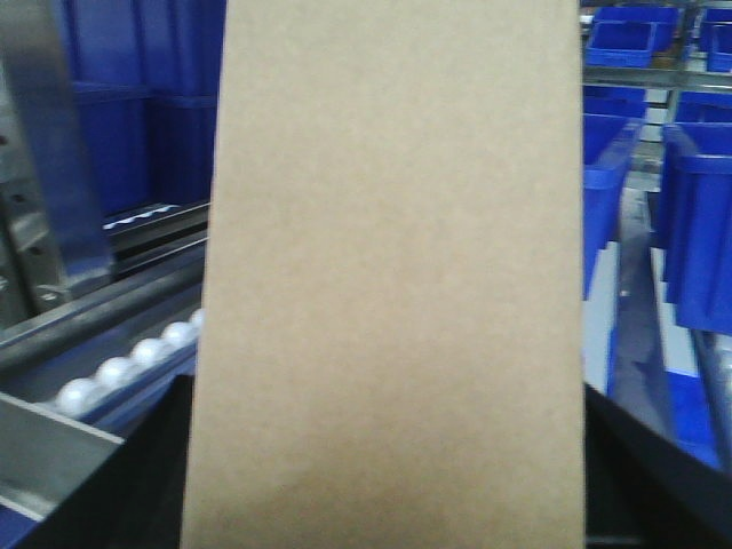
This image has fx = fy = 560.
nearer the camera? the surface at [578, 530] or the surface at [192, 134]
Tell me briefly.
The surface at [578, 530] is nearer the lens.
How far away does the surface at [132, 348] sit from the point where this was shot? Tell me briefly.
I'd estimate 54.6 cm.
In this picture, how far from the camera is the surface at [452, 21]? Tell me briefly.
8.5 cm or so.
need distance the surface at [578, 530] to the surface at [452, 21]
Tell me briefly.
roughly 7.5 cm
does the surface at [213, 271] exceed 20 cm in distance from the camera
(yes/no)
No.
Kindly provide the distance between the surface at [192, 134] and the surface at [191, 518]. Tell me briefly.
Best guess: 76.0 cm.
i need the depth for the surface at [191, 518]
Tell me briefly.
7.9 cm from the camera.
